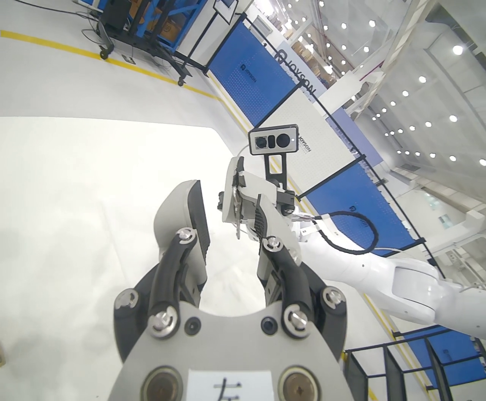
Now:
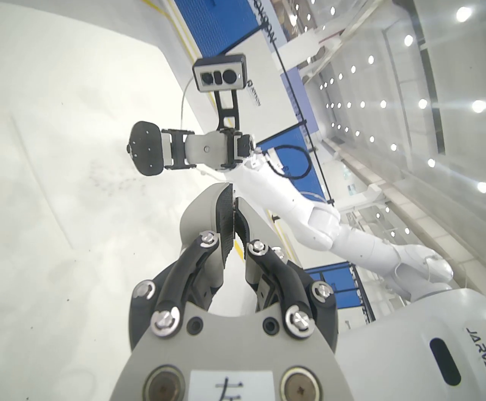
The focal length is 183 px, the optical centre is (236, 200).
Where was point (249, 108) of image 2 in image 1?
[299, 156]
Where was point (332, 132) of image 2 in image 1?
[400, 160]
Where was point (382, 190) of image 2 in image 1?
[485, 217]
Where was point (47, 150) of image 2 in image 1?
[125, 227]
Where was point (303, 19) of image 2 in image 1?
[338, 65]
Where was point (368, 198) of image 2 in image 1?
[470, 229]
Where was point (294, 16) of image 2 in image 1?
[329, 66]
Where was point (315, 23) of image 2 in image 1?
[351, 65]
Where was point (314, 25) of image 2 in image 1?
[351, 67]
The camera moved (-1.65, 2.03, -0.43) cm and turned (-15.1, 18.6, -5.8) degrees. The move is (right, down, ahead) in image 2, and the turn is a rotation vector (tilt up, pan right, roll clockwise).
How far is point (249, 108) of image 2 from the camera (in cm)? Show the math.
Same point in image 1: (299, 156)
Lens distortion: small
With the camera's turn undone = (299, 156) rotated by (15.1, -18.6, 5.8) degrees = (247, 109)
Disparity in x = 247 - 249 = -2 px, too small to triangulate
Depth: about 288.2 cm
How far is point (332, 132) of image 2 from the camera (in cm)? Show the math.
Same point in image 1: (400, 160)
Lens distortion: too large to triangulate
Depth: about 624.8 cm
